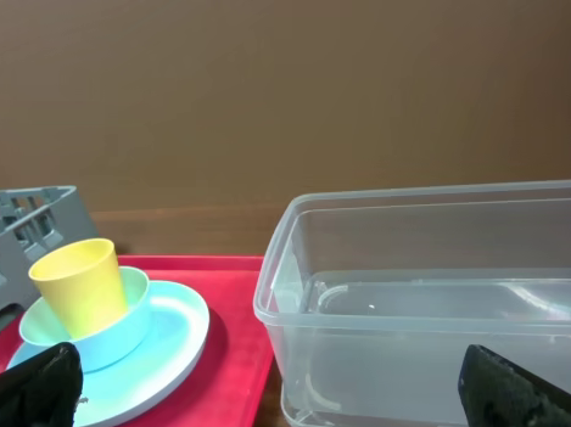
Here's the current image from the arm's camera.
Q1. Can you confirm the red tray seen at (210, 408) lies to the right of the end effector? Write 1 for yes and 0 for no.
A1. 0

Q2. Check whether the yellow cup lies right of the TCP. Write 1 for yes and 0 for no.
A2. 0

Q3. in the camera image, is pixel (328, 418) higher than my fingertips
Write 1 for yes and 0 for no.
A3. 0.

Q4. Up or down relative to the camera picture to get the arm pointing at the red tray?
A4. Head down to aim at the red tray.

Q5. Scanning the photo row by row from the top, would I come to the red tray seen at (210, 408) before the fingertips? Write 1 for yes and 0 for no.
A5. 0.

